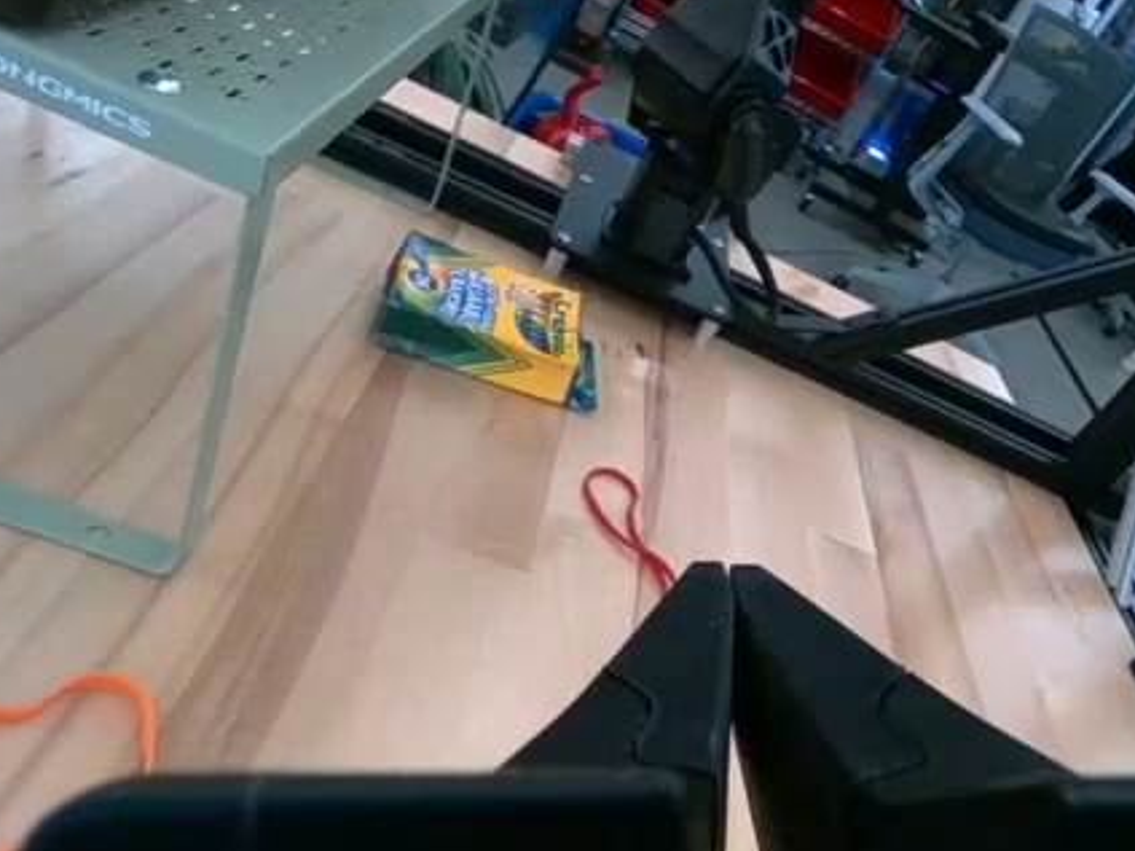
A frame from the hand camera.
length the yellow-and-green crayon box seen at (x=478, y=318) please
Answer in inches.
3.9 inches.
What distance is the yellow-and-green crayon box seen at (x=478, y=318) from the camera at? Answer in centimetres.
42.9 centimetres.
